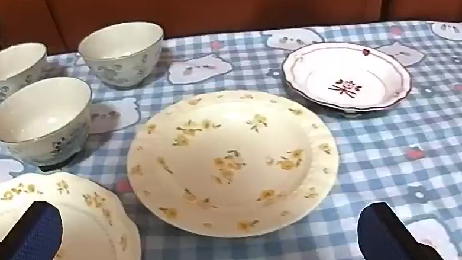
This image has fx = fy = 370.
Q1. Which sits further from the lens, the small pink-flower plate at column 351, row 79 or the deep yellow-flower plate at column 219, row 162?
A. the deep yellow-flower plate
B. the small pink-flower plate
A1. B.

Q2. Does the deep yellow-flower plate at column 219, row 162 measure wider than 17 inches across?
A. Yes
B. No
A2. B.

